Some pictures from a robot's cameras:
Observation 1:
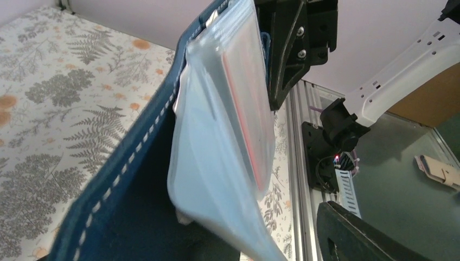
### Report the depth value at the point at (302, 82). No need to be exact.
0.78 m

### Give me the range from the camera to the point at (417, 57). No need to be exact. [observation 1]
0.36 m

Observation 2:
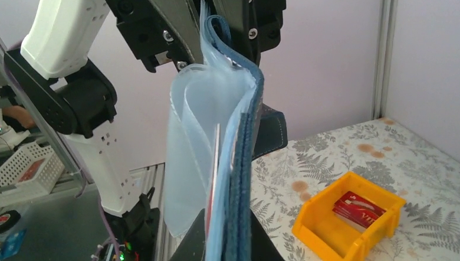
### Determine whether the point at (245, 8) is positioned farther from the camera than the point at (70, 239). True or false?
False

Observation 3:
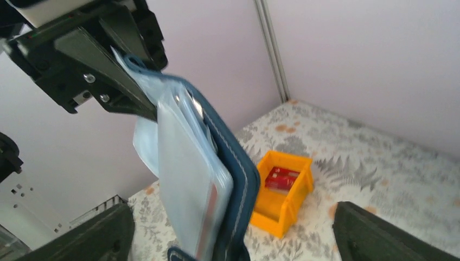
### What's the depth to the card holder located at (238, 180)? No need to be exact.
0.08 m

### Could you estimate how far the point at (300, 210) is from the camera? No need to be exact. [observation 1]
0.46 m

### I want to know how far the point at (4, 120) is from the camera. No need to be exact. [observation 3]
0.59 m

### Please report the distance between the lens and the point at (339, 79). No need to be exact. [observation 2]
0.79 m

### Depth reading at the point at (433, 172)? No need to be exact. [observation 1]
0.64 m

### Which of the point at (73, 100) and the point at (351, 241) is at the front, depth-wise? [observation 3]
The point at (351, 241)

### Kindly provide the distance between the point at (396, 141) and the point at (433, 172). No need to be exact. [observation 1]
0.12 m

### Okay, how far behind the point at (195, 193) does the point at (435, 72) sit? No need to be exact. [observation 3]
0.34 m

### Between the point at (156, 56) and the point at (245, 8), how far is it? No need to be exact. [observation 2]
0.08 m

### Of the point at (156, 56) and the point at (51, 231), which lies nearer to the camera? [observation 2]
The point at (156, 56)

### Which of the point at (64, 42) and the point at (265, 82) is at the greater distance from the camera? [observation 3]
The point at (265, 82)

